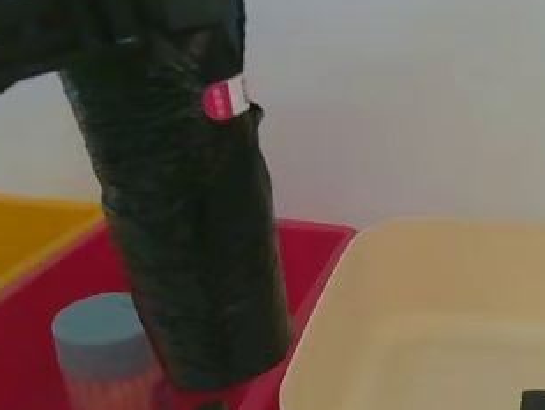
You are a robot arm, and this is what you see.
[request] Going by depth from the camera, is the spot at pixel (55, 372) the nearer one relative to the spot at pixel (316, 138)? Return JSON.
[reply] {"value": true}
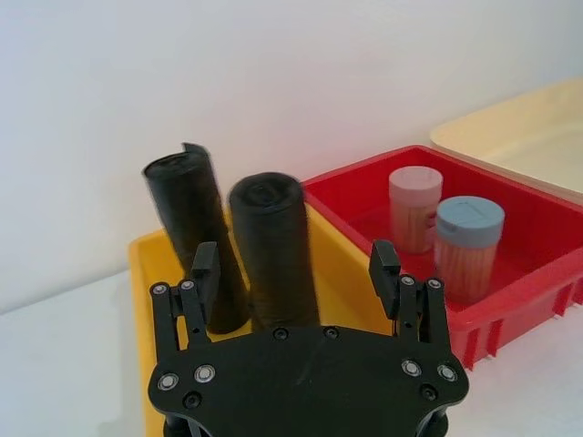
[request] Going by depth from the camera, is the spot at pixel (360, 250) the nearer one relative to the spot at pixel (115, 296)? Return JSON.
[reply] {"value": true}
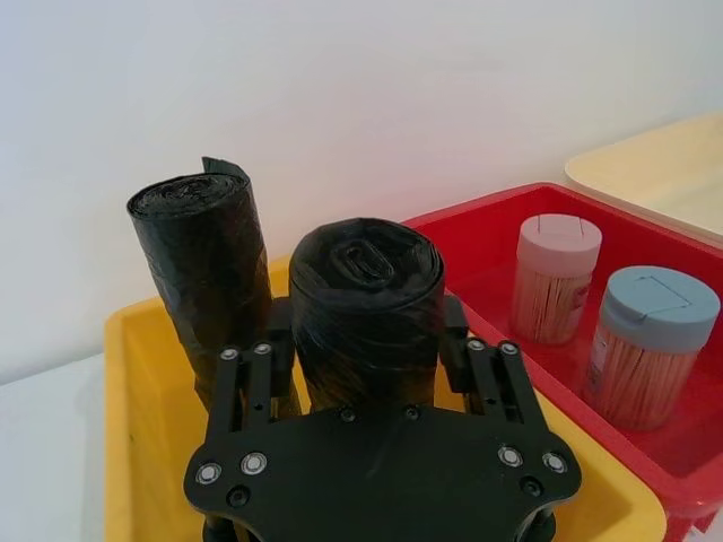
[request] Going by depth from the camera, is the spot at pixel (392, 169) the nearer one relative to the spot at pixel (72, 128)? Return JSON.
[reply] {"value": false}
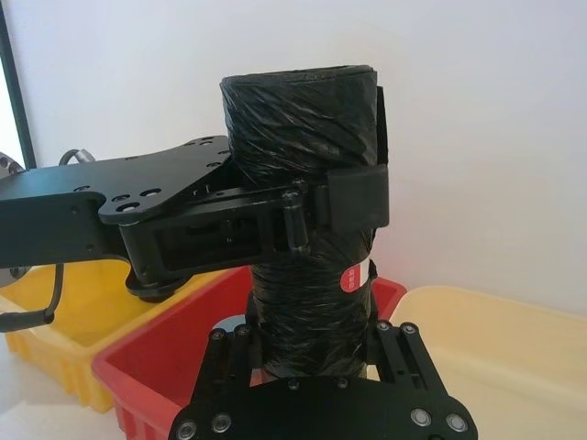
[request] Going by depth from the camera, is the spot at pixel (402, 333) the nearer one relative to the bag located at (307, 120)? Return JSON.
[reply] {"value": false}
